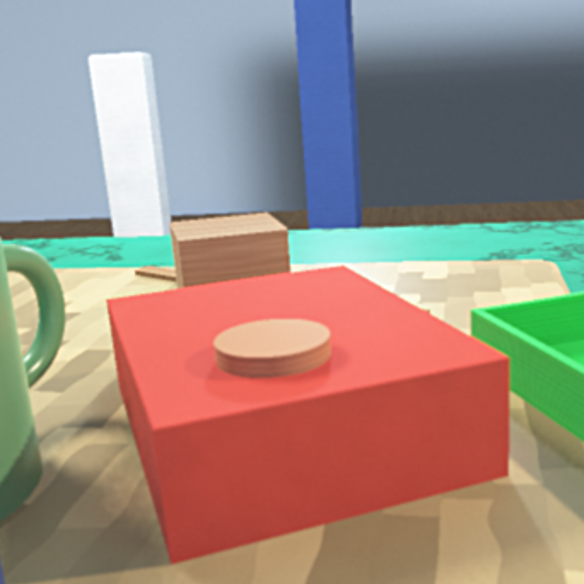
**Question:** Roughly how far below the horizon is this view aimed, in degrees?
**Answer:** 15

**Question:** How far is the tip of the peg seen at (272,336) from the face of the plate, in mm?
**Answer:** 6

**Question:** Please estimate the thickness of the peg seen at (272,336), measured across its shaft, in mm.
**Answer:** 34

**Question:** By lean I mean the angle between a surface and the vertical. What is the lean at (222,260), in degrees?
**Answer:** 0

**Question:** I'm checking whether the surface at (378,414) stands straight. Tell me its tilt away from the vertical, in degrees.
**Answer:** 0

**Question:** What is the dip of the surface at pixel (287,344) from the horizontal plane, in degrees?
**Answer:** 0

